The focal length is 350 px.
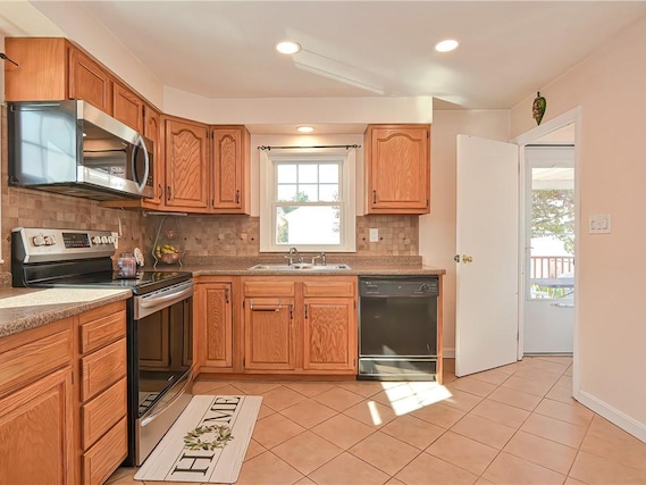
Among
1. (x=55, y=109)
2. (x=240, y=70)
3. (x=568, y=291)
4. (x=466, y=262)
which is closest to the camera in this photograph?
(x=55, y=109)

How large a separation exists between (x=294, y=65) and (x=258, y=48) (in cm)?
31

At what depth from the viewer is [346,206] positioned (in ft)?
11.1

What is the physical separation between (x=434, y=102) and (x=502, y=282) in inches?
68.3

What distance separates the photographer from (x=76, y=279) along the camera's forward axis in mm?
1962

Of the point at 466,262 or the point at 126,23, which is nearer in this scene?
the point at 126,23

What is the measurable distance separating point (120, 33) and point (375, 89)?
1839mm

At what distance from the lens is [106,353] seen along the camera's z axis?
1528 millimetres

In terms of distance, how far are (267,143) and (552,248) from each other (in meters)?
3.11

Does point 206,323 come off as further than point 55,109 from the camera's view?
Yes

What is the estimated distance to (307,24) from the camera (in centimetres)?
201

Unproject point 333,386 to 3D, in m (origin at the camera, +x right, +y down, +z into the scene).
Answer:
(0.08, 1.13, 2.72)

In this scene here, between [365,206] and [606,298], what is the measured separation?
186 cm

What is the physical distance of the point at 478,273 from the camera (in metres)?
3.05

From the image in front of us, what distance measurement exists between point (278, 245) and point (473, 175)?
73.5 inches

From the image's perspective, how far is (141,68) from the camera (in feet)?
7.96

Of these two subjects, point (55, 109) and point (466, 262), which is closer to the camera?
point (55, 109)

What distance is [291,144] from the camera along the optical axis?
11.0ft

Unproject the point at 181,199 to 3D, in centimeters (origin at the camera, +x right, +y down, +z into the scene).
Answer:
(-119, -36, 285)

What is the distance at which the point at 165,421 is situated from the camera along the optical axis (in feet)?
6.47

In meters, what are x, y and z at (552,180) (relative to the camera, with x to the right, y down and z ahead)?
(2.36, -0.64, 3.68)

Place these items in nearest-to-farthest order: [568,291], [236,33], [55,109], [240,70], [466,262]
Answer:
[55,109]
[236,33]
[240,70]
[466,262]
[568,291]

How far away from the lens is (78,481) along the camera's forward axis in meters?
1.36
